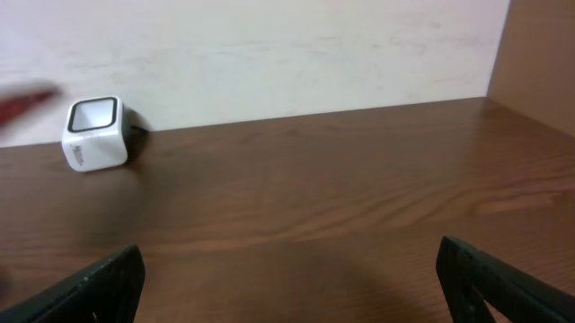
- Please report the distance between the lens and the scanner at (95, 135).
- I'd say 17.5 inches.
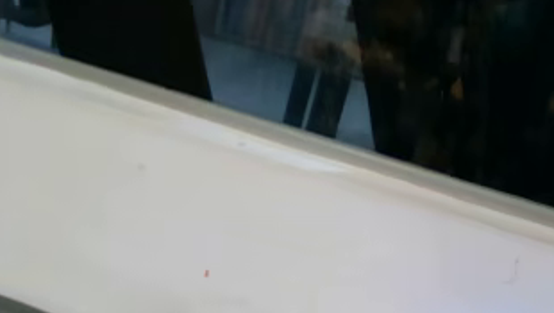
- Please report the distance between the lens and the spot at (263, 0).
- I'd say 26.1 inches.
